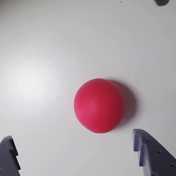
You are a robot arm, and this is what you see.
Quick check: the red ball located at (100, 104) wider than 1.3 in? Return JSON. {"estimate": true}
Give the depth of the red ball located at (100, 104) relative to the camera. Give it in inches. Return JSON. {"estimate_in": 9.1}
